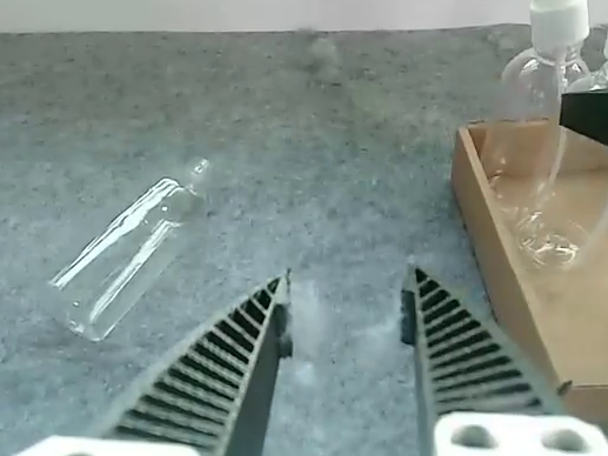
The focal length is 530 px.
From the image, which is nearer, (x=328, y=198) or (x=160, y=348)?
(x=160, y=348)

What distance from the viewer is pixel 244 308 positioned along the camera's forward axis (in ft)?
0.40

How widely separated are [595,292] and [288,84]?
9.69 inches

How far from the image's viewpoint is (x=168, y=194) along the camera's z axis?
0.32 m

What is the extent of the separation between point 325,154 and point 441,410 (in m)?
0.27

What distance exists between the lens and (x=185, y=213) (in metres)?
0.31

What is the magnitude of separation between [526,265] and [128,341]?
0.20 meters

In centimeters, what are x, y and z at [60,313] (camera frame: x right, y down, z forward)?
(-12.2, 4.3, 27.3)

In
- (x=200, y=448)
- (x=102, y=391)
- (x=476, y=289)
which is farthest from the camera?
(x=476, y=289)

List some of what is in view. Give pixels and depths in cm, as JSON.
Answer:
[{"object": "grey carpet", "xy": [333, 163], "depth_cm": 33.5}, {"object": "uncapped bottle", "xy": [127, 260], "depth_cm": 29.3}]

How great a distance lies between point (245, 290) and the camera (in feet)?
0.90

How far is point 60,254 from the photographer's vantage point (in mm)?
298

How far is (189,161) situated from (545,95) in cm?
21.1

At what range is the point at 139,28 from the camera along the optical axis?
17.67 inches

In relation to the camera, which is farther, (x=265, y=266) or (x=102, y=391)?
(x=265, y=266)

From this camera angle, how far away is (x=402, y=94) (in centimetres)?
37.7

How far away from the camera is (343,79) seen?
0.39 meters

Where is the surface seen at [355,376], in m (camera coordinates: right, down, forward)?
(0.023, 0.067, 0.242)
